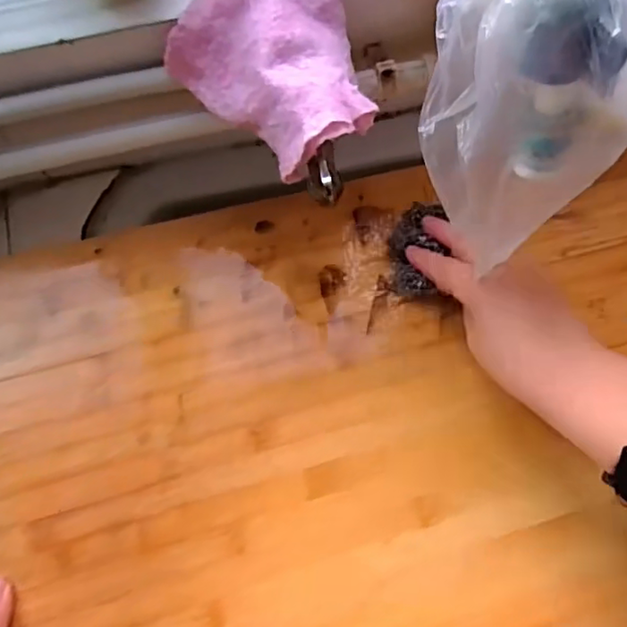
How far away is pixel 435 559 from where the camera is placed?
0.390 metres

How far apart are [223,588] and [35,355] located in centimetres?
19.5

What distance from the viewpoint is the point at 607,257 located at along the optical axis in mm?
450

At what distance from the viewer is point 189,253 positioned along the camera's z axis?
0.447 metres

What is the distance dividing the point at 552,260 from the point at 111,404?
13.22 inches

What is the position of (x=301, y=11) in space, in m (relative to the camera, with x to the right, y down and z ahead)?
(-0.007, -0.173, 0.334)

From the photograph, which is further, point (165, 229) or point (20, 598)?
point (165, 229)

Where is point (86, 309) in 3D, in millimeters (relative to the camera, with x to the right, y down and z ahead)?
(-158, -5, 439)

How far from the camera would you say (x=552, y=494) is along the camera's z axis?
0.399m

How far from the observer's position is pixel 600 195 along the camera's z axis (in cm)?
47.5

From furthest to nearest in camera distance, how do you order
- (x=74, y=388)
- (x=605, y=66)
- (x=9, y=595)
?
(x=74, y=388) > (x=9, y=595) > (x=605, y=66)

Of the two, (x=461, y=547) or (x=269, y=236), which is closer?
(x=461, y=547)

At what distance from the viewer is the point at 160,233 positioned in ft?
1.492

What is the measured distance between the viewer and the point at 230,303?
17.25 inches

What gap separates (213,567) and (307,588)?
5.8cm

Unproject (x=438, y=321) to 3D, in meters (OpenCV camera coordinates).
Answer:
(0.091, 0.005, 0.433)

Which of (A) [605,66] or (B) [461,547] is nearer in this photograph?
(A) [605,66]

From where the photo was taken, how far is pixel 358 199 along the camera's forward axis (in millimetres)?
469

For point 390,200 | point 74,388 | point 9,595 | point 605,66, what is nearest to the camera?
point 605,66

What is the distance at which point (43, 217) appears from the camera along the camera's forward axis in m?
0.484

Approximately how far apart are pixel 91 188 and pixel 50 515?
0.798 feet

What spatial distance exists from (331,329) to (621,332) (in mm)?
214

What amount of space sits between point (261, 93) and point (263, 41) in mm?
27
